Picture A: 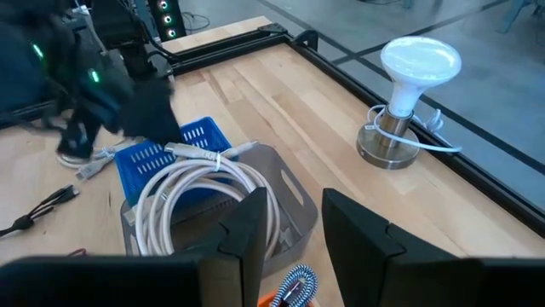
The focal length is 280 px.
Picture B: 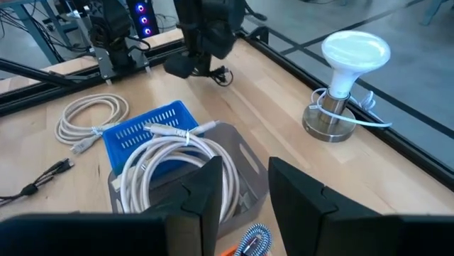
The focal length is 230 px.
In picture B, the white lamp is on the right.
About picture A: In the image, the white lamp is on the right.
